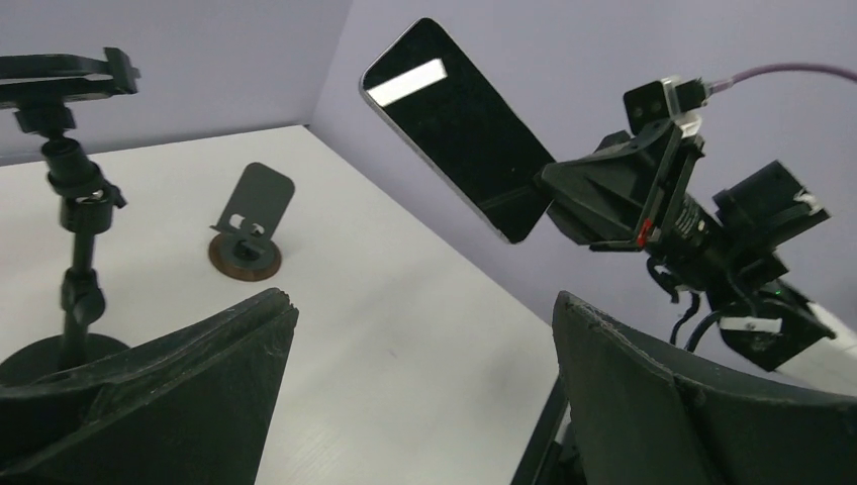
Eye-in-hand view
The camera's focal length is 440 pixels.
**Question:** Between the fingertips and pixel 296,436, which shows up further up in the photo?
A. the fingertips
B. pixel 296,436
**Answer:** A.

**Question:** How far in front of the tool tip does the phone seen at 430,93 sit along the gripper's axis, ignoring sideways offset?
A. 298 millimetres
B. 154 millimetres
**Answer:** B.

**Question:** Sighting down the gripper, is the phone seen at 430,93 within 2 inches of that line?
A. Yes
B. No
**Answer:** A.

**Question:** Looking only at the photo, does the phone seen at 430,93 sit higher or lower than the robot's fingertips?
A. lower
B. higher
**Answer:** B.

